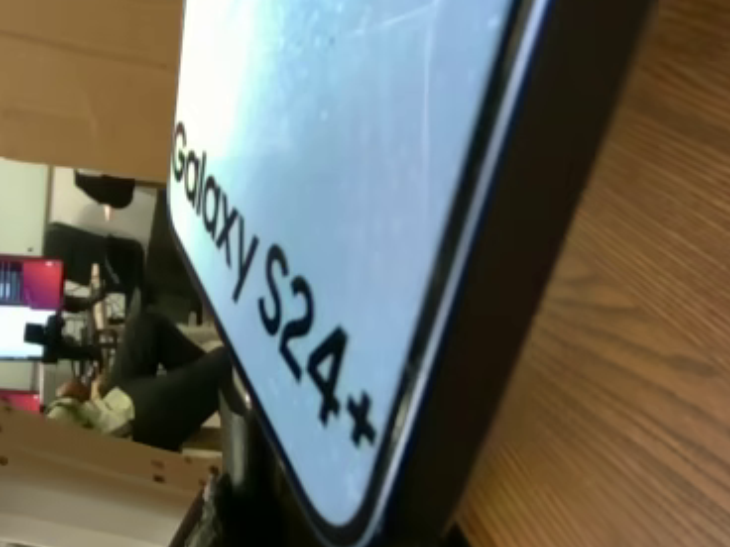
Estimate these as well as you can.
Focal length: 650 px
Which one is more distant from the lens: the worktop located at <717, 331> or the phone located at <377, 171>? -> worktop
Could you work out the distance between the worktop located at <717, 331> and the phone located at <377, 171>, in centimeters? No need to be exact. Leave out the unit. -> 31
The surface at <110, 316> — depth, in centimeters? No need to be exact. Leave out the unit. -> 294
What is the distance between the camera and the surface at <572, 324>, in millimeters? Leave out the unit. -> 386
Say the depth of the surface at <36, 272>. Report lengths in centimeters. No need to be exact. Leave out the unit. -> 276
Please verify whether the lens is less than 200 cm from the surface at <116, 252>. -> Nope.
